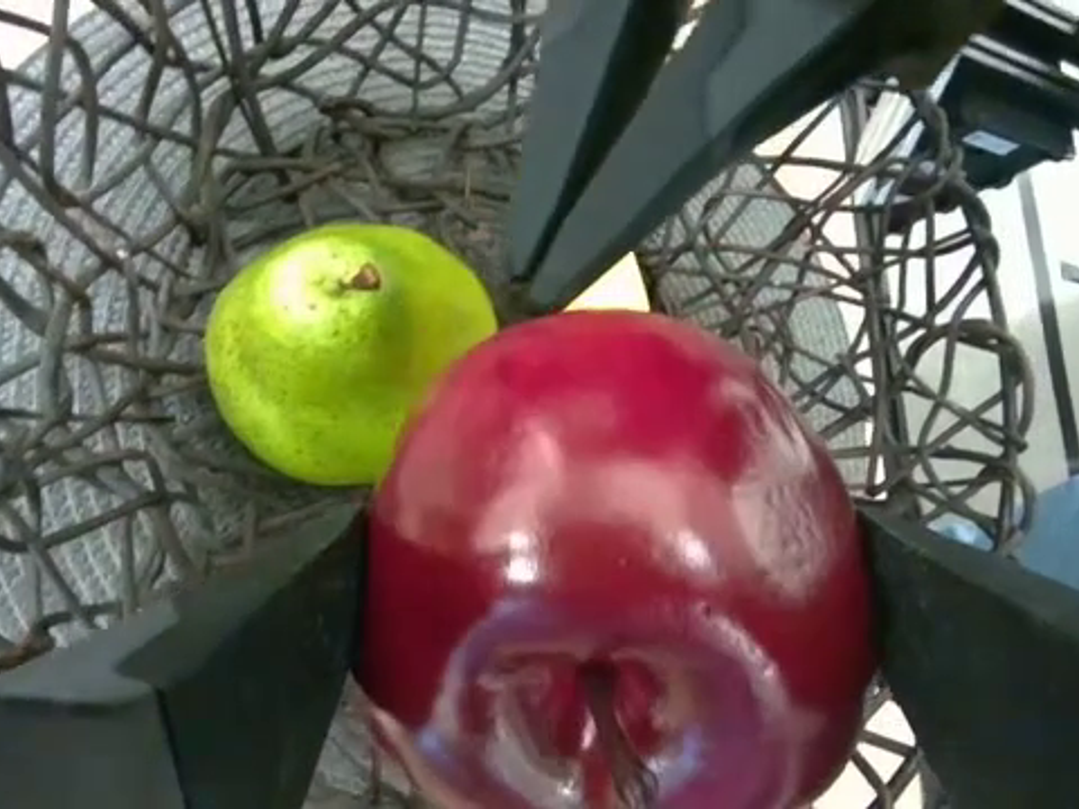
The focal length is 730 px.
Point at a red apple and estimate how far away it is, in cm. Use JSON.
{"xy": [614, 560], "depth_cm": 8.1}
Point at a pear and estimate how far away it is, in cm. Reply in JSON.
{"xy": [347, 349], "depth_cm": 16.7}
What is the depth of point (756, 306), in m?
0.312
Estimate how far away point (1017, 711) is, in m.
0.073
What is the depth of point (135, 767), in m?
0.055
